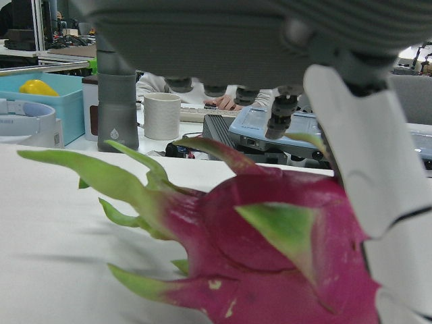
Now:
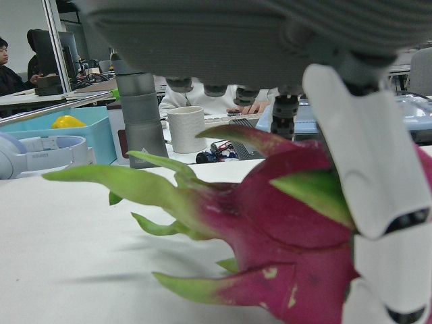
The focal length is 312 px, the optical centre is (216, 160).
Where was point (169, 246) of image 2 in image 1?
[127, 238]
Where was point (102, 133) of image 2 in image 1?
[74, 106]
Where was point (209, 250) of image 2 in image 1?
[165, 247]
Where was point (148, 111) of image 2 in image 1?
[125, 93]
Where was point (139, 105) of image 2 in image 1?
[116, 85]
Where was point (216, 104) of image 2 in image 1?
[195, 94]
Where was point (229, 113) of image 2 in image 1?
[206, 105]
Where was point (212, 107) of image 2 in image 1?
[190, 96]
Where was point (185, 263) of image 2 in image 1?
[140, 257]
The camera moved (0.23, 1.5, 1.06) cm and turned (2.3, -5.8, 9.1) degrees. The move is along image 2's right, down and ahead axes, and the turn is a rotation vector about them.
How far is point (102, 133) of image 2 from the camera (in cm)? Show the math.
Match in image 1: (74, 106)
Lens distortion: small
Corrected for the turn = (74, 106) rotated by (-2.3, 5.8, -9.1) degrees = (106, 140)
Parallax in y = 140 - 133 = 7 px, too small to triangulate
Depth by eye ≈ 65.0 cm
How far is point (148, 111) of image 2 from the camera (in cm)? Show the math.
Match in image 1: (125, 93)
Lens distortion: small
Corrected for the turn = (125, 93) rotated by (-2.3, 5.8, -9.1) degrees = (151, 120)
Parallax in y = 120 - 111 = 9 px, too small to triangulate
Depth by eye ≈ 58.8 cm
